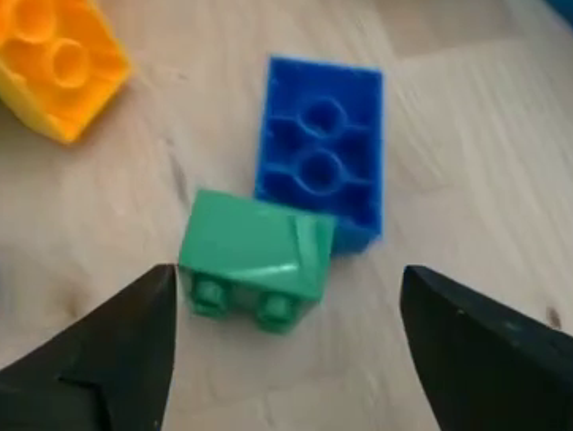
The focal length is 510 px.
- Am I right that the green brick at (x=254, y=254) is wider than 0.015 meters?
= yes
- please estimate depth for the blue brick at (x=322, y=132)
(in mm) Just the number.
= 143
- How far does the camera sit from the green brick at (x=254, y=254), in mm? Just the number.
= 116
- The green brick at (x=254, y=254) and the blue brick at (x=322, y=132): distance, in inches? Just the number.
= 1.8
